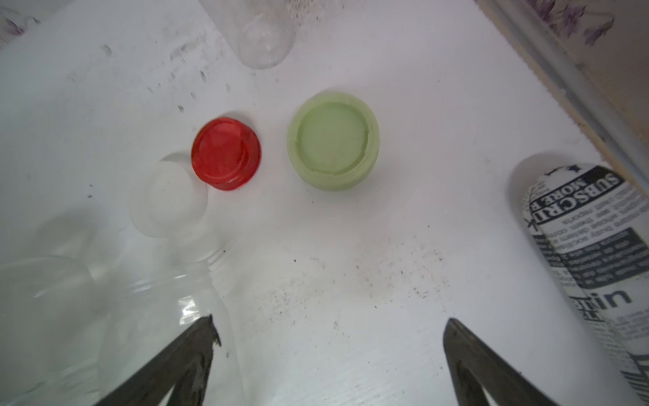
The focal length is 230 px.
pre-approach TCP alignment for the green lid at [332, 141] (centimeters; positive means right and down) ... (0, -4)
pre-approach TCP alignment for the red lid at [226, 150] (centimeters; count right and down as positive) ... (-9, -3)
the red lid at [226, 150] along-axis offset from the fingertips (centimeters) ... 14
distance camera to the green lid at [332, 141] (centimeters) ... 20
